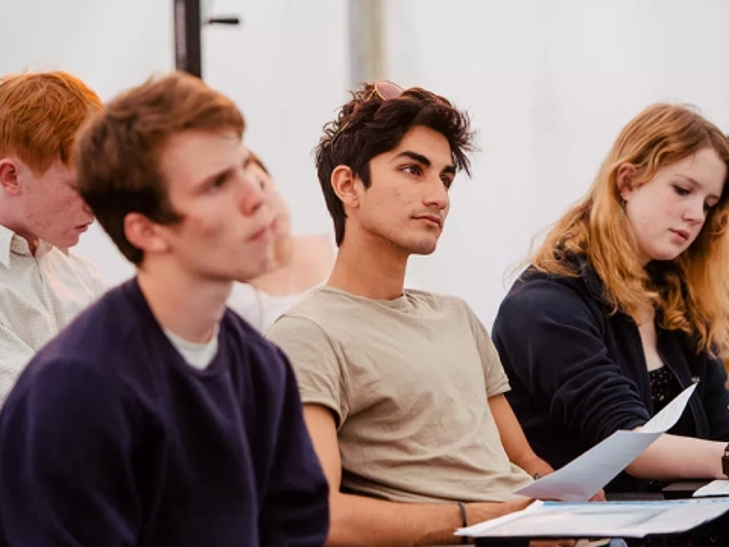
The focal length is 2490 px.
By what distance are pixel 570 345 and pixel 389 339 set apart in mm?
945

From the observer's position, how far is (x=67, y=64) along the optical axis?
23.5 ft

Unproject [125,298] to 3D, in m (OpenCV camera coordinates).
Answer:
(-0.25, 0.03, 2.55)

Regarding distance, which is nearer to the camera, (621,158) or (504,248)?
(621,158)

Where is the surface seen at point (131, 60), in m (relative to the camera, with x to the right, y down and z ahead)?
(-0.69, -0.63, 7.34)

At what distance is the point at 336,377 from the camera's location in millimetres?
3573

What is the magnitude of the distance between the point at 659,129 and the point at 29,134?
5.83ft

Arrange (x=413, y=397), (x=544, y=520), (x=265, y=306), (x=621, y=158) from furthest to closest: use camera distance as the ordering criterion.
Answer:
(x=265, y=306)
(x=621, y=158)
(x=413, y=397)
(x=544, y=520)

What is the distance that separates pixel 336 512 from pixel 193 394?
924 millimetres

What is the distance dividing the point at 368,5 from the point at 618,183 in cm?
294

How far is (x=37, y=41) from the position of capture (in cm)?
708

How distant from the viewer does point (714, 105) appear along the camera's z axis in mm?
8071

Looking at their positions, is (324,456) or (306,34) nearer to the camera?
(324,456)

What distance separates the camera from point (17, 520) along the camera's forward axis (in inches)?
92.8

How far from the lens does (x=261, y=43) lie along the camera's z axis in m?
7.84

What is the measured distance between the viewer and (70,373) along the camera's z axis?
7.81ft

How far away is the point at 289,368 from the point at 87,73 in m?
4.48

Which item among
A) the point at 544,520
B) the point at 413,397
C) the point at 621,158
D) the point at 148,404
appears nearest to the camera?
the point at 148,404

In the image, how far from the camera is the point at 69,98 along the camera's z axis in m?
3.84

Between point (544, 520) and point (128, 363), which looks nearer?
point (128, 363)

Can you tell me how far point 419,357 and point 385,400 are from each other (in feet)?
0.44

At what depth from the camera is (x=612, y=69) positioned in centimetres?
797

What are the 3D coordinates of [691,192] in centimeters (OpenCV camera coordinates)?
(67, -17, 511)
